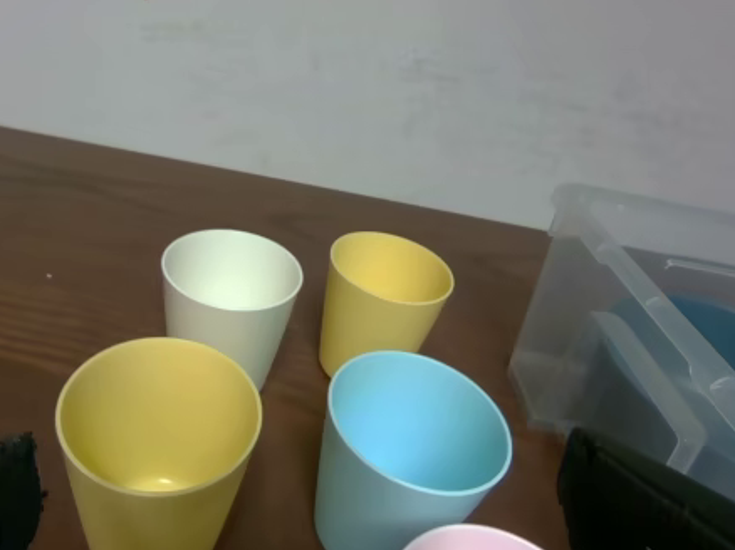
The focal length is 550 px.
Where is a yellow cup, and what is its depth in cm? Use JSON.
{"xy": [391, 279], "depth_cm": 35.8}
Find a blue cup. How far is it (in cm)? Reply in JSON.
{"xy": [417, 441], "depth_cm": 27.1}
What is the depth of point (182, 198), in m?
0.53
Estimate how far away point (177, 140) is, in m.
0.59
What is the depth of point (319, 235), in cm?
51.6
